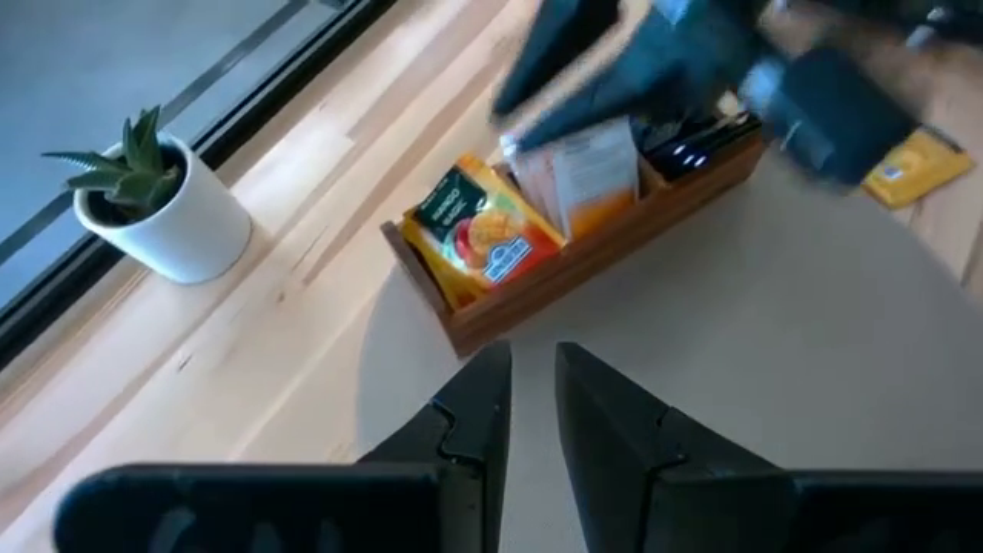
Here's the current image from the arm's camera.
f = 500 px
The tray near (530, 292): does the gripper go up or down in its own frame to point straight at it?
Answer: down
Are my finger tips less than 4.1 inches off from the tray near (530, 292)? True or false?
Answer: false
